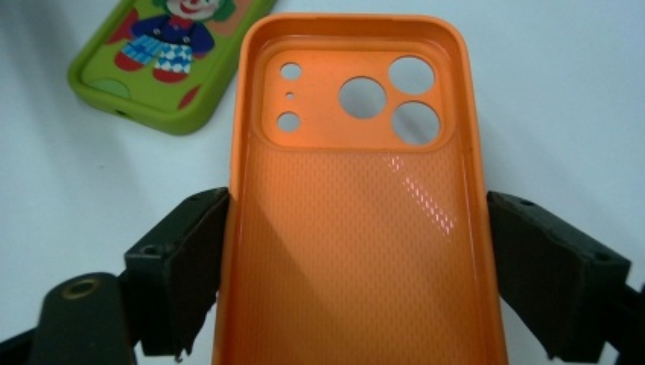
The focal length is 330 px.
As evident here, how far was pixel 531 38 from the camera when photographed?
0.170 m

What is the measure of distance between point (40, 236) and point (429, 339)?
16.9 centimetres

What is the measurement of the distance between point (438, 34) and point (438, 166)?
0.134 feet

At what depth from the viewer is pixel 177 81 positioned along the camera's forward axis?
159 mm

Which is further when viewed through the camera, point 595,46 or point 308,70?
point 595,46

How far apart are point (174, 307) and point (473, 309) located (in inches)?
2.72

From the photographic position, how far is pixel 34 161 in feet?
0.533

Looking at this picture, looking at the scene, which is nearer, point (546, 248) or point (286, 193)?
point (546, 248)

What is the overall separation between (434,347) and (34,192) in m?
0.185

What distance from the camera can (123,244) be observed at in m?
0.145

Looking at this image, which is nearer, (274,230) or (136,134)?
(274,230)

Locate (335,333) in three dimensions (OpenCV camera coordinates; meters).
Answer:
(0.003, 0.037, 0.081)

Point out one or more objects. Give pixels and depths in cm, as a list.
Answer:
- orange phone case (356, 189): 9.1 cm

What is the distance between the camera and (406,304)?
0.083 metres

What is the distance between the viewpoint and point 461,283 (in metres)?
0.084

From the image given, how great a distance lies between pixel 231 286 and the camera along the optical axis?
0.083 meters

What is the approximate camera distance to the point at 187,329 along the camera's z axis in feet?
0.215

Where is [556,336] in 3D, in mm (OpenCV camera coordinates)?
(45, 30, 63)
